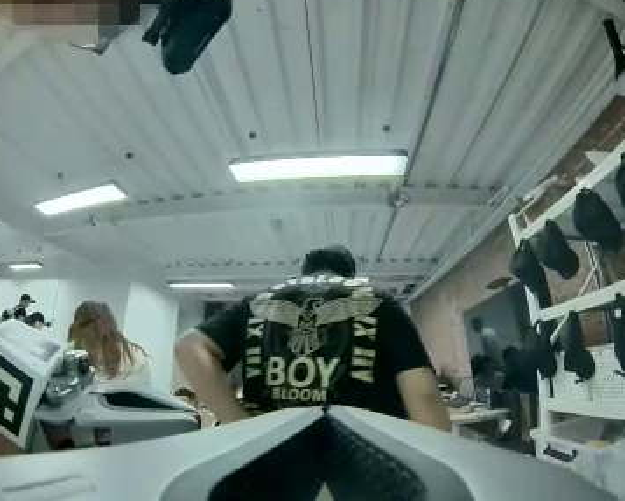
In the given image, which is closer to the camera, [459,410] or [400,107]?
[400,107]

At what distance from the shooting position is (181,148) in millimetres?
2035

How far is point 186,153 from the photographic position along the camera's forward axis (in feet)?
6.88

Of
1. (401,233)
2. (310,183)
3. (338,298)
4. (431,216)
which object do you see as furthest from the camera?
(401,233)

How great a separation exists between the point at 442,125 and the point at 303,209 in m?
1.39

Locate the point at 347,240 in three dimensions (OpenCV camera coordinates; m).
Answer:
(0.478, -0.136, 3.600)

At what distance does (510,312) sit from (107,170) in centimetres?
360.5

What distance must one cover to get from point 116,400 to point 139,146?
243.0 centimetres

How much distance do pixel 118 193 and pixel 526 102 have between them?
10.181 feet

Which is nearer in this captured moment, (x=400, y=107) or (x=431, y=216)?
(x=400, y=107)

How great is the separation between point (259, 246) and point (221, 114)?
7.297 feet

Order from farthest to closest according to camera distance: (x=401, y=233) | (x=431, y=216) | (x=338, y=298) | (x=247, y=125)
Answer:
(x=401, y=233) → (x=431, y=216) → (x=247, y=125) → (x=338, y=298)

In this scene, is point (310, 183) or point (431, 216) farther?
point (431, 216)

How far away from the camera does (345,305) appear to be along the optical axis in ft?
2.08

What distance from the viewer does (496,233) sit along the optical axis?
7.389ft

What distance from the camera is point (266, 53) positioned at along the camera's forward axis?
4.436 feet

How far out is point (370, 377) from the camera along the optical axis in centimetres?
54.6

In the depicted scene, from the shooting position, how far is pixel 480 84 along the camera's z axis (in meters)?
1.39

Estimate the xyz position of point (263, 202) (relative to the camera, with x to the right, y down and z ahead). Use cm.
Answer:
(-47.3, -46.7, 253.4)

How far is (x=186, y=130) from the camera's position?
73.50 inches

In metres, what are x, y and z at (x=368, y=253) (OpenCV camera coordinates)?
(0.850, 0.033, 3.953)

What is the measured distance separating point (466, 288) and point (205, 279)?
402.7 centimetres

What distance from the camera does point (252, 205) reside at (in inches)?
99.83
